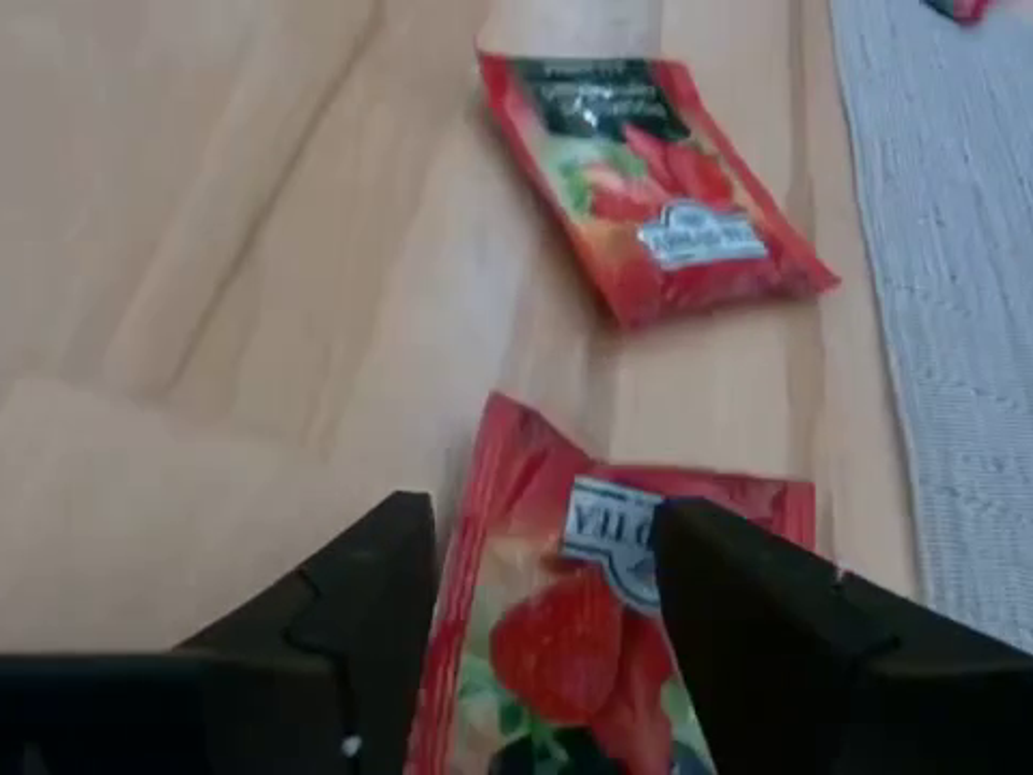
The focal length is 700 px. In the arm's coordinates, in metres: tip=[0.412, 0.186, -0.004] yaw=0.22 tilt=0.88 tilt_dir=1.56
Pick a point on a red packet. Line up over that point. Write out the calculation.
Red packet: at (590, 625)
Where the gripper would land: (538, 512)
Gap right in the picture ~ 0.007 m
Gap up in the picture ~ -0.017 m
Picture right, in the arm's axes = (cos(yaw), sin(yaw)) = (cos(0.22), sin(0.22)) = (0.976, 0.218)
Picture up, in the arm's axes = (-sin(yaw), cos(yaw)) = (-0.218, 0.976)
Move = gap right * picture right + gap up * picture up = 0.007 * (0.976, 0.218) + (-0.017) * (-0.218, 0.976) = (0.011, -0.015) m
New position = tip + move = (0.412, 0.186) + (0.011, -0.015) = (0.423, 0.171) m
Distance to move = sqrt(0.011**2 + (-0.015)**2) = 0.019 m
Lined up before the move (within 0.02 m)? 0.019 < 0.02, so yes
